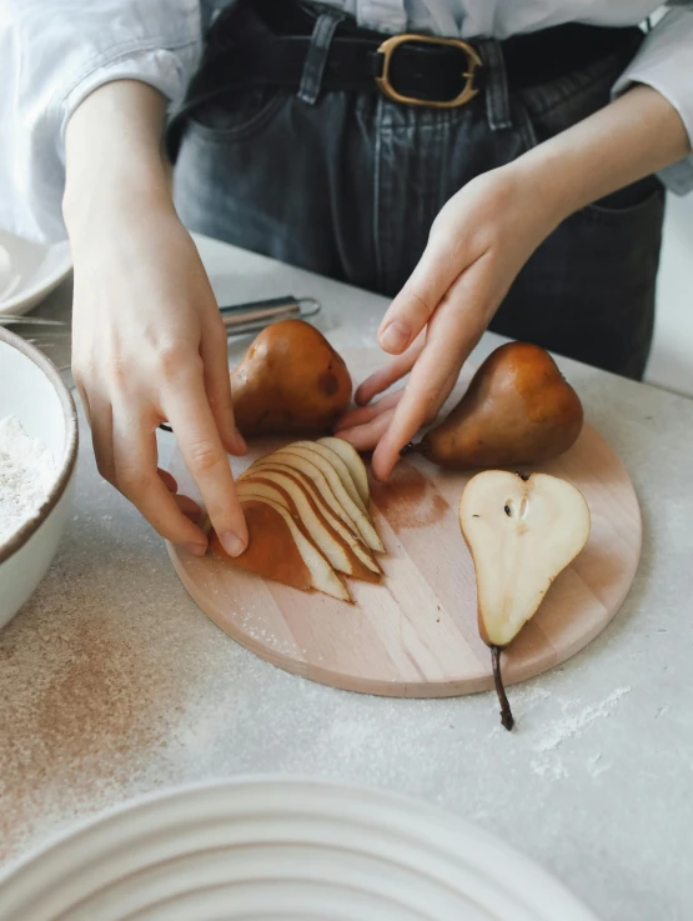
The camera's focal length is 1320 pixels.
Along whichever side is longest, how long is the belt loop at (319, 55)? Around 6.2 cm.
For the gold belt buckle at (428, 40) and the round wooden cutting board, which is farther from the camera? The gold belt buckle.
Given the whole brown pear at (508, 414) and the belt loop at (319, 55), return the one farther from the camera. The belt loop.
